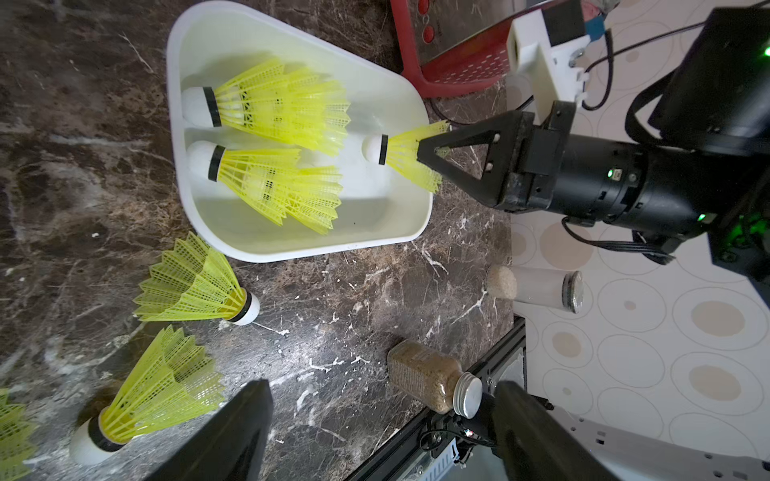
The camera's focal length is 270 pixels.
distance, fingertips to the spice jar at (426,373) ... 25.0cm
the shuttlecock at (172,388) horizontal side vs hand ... left
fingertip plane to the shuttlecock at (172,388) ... 4.8cm
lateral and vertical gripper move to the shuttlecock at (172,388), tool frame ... left 13.0cm, down 6.5cm
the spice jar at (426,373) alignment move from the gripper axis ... right 5.4cm, down 18.8cm
